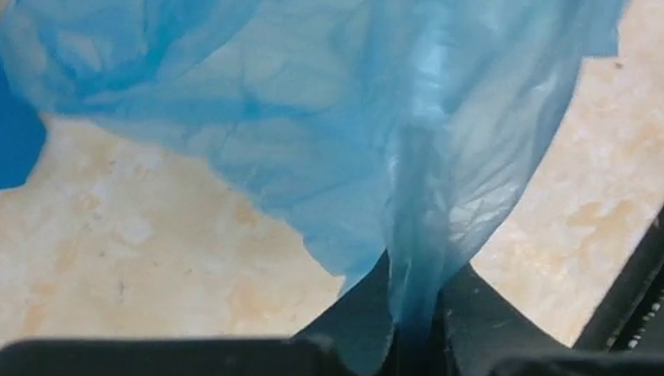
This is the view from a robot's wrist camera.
| the surface at x=159, y=261 z-depth | 0.334 m |
| depth at the surface at x=453, y=362 | 0.072 m |
| more distant of the surface at x=618, y=57 / the surface at x=371, y=340 | the surface at x=618, y=57 |
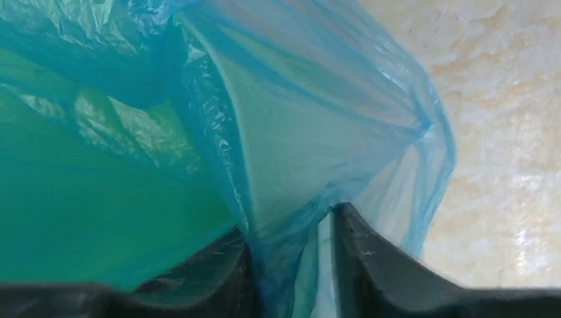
| the surface at x=149, y=31 z-depth | 0.116 m |
| depth at the surface at x=44, y=183 | 0.261 m |
| more distant of the surface at x=534, y=31 / the surface at x=234, y=200 | the surface at x=534, y=31 |
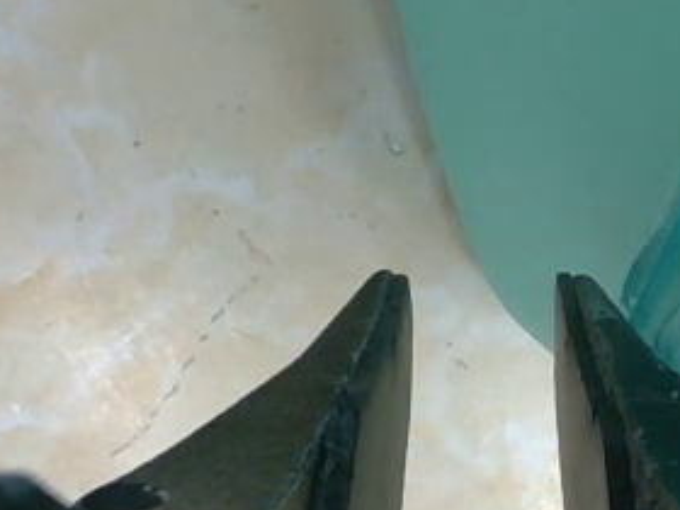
| the surface at x=491, y=268 z-depth | 0.254 m |
| depth at the surface at x=319, y=23 | 0.227 m |
| more distant of the surface at x=462, y=440 / the surface at x=64, y=91 | the surface at x=462, y=440 |
